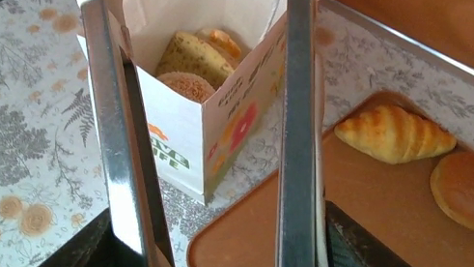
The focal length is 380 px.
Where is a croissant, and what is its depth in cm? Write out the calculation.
Pixel: (386, 133)
Edge pixels: (353, 117), (438, 155)
Size in pixels = sqrt((438 - 353)^2 + (155 - 117)^2) = 93 px
Actual size ≈ 11.8 cm
Distance = focal length * actual size / size in pixels = 380 * 11.8 / 93 = 48.2 cm
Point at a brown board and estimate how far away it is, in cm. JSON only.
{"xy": [388, 198], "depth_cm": 47.0}
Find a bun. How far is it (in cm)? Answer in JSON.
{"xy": [472, 188], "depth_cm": 43.0}
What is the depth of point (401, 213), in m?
0.461
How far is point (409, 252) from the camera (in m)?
0.438
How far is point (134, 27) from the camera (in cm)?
33.6
